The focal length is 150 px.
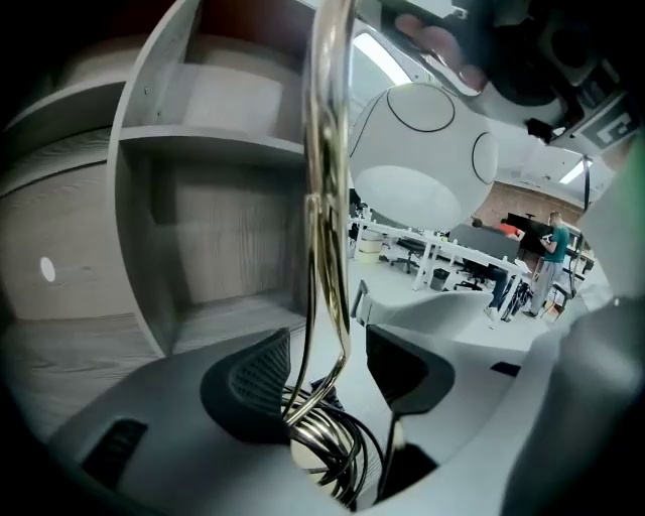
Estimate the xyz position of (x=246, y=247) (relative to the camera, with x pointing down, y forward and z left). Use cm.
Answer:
(-1.6, 28.7, 15.6)

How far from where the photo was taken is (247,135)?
12.2cm

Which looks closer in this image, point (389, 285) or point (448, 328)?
point (448, 328)

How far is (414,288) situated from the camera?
1.978 meters

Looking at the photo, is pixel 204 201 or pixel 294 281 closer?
pixel 204 201

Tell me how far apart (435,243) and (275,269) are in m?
1.921

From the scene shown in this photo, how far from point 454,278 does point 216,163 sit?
334.9 centimetres

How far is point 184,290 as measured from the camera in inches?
8.96

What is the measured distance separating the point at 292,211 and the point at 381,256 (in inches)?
111.98

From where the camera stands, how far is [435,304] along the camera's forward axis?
0.357 metres

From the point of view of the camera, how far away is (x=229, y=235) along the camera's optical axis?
26.0cm

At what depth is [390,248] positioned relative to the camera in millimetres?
3449

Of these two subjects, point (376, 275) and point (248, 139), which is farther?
point (376, 275)

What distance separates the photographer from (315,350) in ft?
0.732

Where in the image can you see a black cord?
(333, 448)

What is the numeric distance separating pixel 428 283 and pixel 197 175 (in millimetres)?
2800

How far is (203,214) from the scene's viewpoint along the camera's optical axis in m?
0.221

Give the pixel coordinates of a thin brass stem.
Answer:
(325, 192)

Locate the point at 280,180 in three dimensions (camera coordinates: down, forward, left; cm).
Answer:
(-15.3, 28.7, 8.8)
